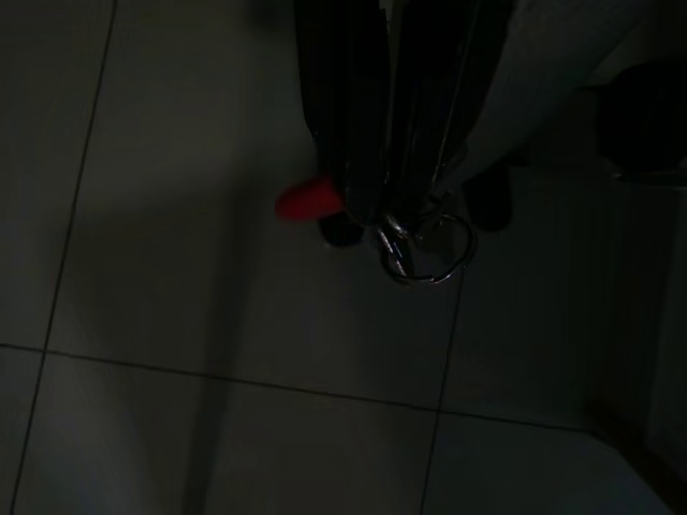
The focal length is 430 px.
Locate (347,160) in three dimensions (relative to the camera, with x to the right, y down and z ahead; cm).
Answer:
(0.1, -1.9, 7.8)

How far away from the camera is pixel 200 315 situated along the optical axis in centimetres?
64.1

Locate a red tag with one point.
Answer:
(309,200)

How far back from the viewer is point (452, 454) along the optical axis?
2.232 ft

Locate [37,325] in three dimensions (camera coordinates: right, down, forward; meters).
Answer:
(-0.451, 0.092, 0.617)

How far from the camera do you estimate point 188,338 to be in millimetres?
639

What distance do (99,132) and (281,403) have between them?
0.495 meters

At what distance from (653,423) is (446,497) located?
1.079 ft

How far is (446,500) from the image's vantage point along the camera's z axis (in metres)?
0.681

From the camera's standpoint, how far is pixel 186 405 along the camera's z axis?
25.15 inches

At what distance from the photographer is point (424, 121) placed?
72 mm

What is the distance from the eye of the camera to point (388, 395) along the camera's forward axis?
2.192 feet

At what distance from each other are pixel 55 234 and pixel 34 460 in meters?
0.335

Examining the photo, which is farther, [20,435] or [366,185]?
[20,435]

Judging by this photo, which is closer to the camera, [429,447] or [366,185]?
[366,185]

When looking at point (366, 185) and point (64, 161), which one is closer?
point (366, 185)

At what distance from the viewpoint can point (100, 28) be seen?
632mm
